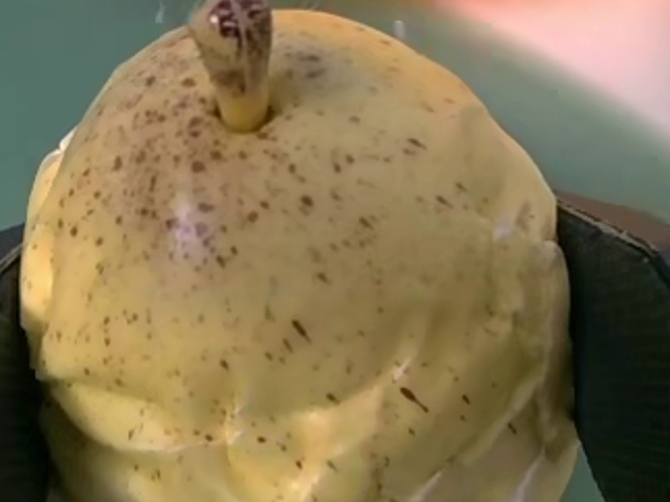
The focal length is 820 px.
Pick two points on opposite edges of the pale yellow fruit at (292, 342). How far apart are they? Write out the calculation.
Real size ≈ 5.1 cm
Edges: (38, 373), (568, 310)
Apparent size = √((568 - 38)² + (373 - 310)²) = 534 px
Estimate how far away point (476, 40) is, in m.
0.192
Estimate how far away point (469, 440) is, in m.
0.071
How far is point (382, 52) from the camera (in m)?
0.082
